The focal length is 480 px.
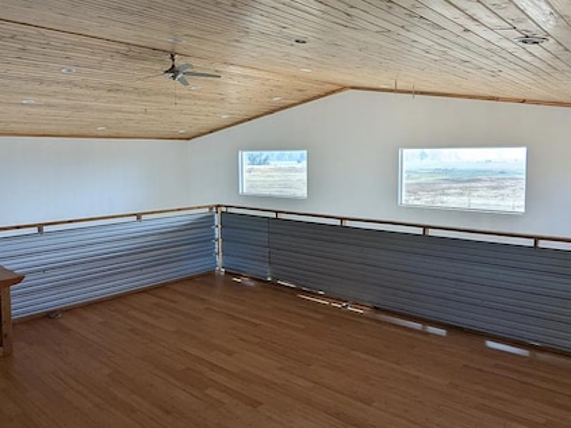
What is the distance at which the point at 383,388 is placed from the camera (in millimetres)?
3696

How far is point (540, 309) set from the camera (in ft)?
14.2

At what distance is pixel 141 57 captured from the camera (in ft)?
17.8

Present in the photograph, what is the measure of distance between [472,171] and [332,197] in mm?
2739

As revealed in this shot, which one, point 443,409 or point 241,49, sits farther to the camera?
point 241,49

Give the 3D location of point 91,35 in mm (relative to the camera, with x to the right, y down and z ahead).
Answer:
(-1786, -1644, 4390)

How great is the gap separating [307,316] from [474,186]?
3843 millimetres

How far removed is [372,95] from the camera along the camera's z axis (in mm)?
8379

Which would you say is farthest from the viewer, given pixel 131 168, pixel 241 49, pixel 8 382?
pixel 131 168

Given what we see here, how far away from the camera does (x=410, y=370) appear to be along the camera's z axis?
3.99 meters

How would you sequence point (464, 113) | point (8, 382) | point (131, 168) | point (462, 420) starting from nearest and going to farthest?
point (462, 420)
point (8, 382)
point (464, 113)
point (131, 168)

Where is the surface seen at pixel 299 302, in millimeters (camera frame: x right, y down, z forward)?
(175, 1051, 5782)

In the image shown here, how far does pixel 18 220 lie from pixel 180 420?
7.38 m

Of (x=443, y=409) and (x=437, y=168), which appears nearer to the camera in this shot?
(x=443, y=409)

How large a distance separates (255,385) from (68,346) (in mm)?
1940

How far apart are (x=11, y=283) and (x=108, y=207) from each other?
21.4 ft

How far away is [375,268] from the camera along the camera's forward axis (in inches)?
214

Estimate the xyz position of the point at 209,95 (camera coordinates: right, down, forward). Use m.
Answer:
(-1.23, -1.93, 7.72)

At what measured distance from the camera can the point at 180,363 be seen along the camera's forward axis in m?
4.18

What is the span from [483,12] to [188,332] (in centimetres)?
393

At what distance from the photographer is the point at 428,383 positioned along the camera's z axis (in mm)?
3751

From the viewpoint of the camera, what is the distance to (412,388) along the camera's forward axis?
3.69 metres

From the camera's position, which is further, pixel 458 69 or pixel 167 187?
pixel 167 187
